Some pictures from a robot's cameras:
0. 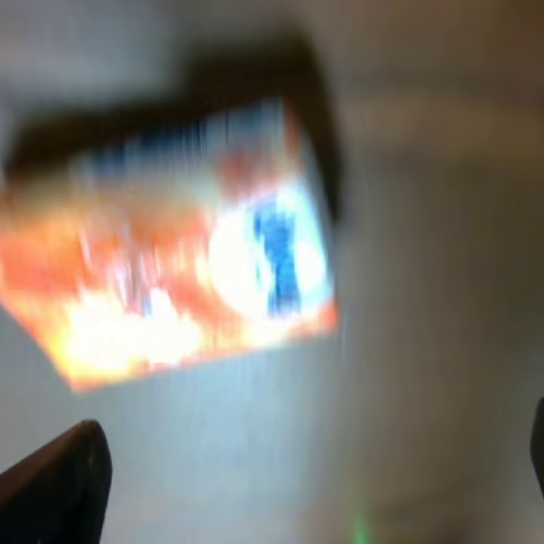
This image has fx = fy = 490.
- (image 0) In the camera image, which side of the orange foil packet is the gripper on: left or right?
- Right.
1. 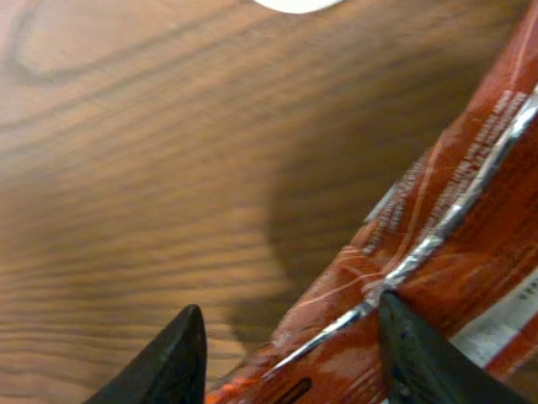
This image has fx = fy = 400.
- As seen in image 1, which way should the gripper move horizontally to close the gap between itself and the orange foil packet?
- Right.
